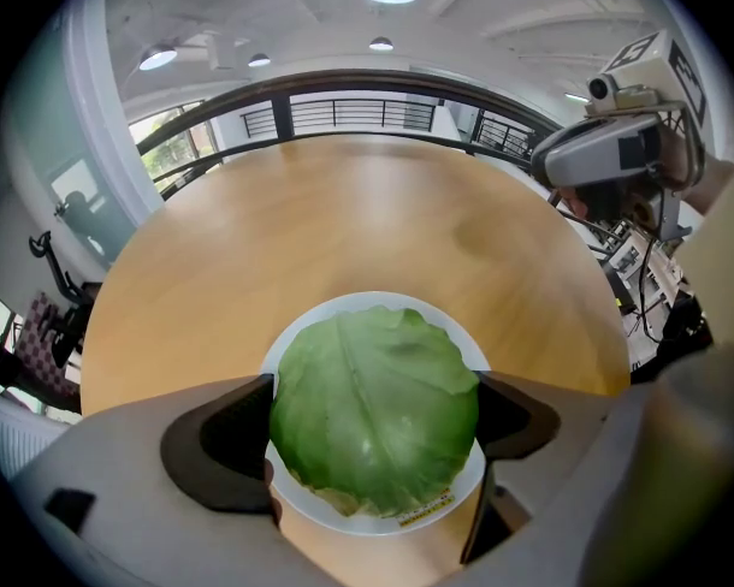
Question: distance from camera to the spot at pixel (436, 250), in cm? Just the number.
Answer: 17.8

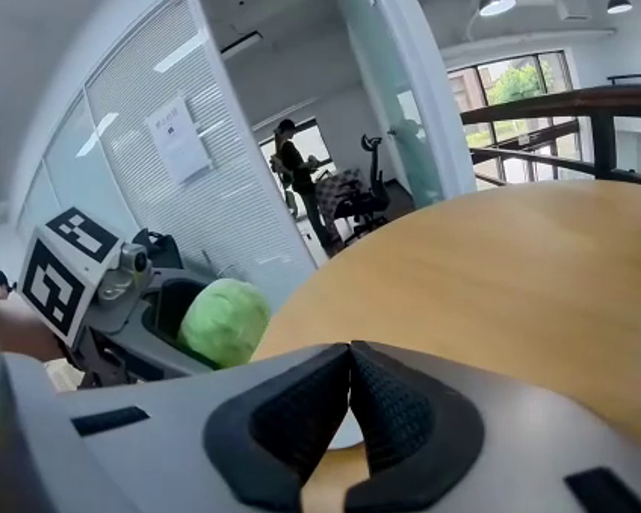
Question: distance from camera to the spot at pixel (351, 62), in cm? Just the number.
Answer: 304.9

